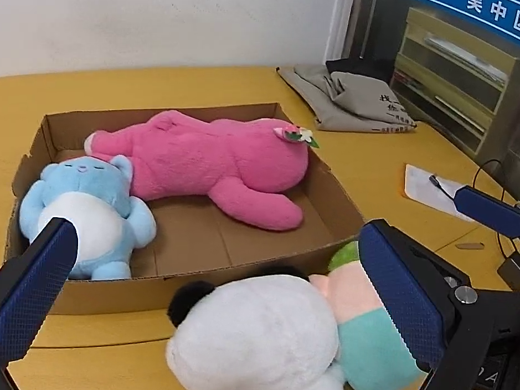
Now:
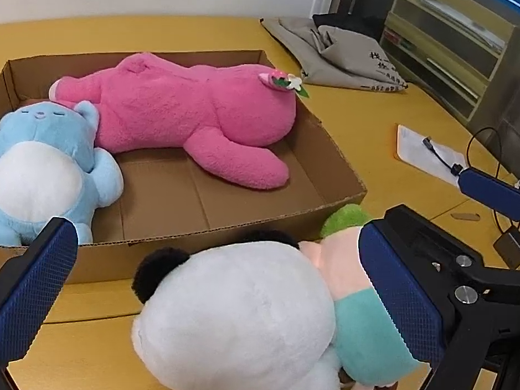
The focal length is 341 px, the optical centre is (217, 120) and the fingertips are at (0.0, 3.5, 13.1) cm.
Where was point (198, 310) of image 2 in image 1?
[222, 329]
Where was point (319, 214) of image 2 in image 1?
[327, 250]
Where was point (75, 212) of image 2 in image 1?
[116, 252]
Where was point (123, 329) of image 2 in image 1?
[158, 351]
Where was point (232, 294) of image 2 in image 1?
[251, 316]
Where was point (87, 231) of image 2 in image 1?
[126, 268]
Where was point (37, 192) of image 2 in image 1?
[84, 236]
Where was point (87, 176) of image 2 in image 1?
[125, 221]
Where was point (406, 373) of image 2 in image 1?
[408, 385]
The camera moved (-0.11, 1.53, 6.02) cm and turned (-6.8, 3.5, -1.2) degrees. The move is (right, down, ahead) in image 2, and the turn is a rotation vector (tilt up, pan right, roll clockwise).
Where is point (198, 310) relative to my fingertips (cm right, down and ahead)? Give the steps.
Match in image 1: (222, 329)
Lens distortion: too large to triangulate
Estimated depth: about 20.6 cm
Right of the camera: about -1.3 cm
Down from the camera: about 13.0 cm
Offset = (right, down, depth) - fingertips = (-1.3, 13.0, 20.6) - (0.0, 3.5, 13.1) = (-1.3, 9.5, 7.5) cm
Would the fingertips close on that exact spot? no
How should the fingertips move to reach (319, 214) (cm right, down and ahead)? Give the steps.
Match in image 1: (327, 250)
Lens distortion: too large to triangulate
Estimated depth: about 34.0 cm
Right of the camera: about 10.9 cm
Down from the camera: about 9.9 cm
Offset = (right, down, depth) - fingertips = (10.9, 9.9, 34.0) - (0.0, 3.5, 13.1) = (10.9, 6.4, 20.9) cm
Would the fingertips close on that exact spot? no
